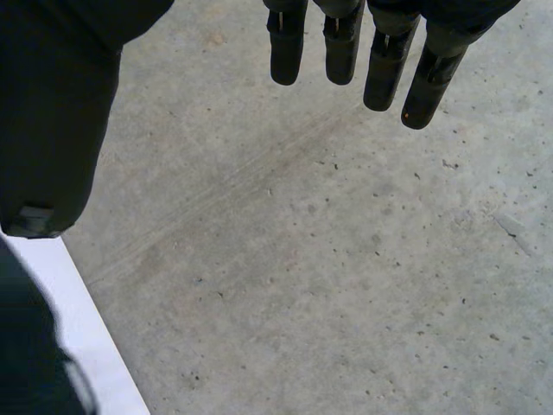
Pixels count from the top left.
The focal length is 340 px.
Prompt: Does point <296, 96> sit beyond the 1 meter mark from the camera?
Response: No

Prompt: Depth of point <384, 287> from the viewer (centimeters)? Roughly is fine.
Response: From the viewpoint of this photo, point <384, 287> is 49 centimeters away.

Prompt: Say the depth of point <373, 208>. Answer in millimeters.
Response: The range from the camera to point <373, 208> is 518 millimeters.

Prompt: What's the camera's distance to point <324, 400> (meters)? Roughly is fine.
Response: The depth of point <324, 400> is 0.46 meters.

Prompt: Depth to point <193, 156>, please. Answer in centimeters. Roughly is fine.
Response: From the lens, point <193, 156> is about 57 centimeters away.

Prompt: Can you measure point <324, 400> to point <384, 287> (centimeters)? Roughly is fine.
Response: Point <324, 400> and point <384, 287> sit about 17 centimeters from each other.

